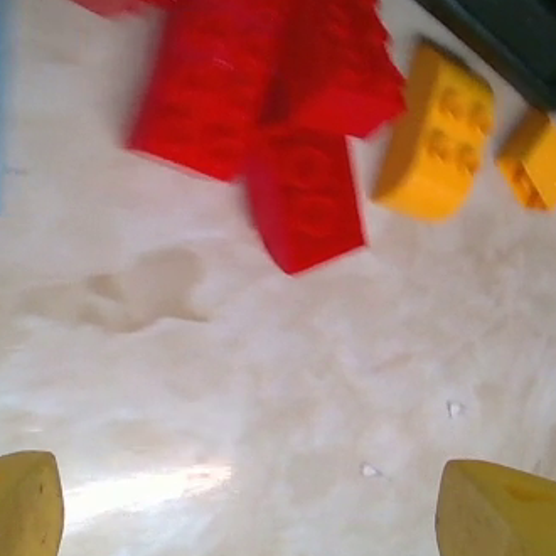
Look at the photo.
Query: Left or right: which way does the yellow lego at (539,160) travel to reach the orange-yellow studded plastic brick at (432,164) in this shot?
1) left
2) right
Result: 1
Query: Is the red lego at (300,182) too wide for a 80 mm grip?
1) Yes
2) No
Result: 2
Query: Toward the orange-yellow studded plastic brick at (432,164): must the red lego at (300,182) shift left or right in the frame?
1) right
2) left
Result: 1
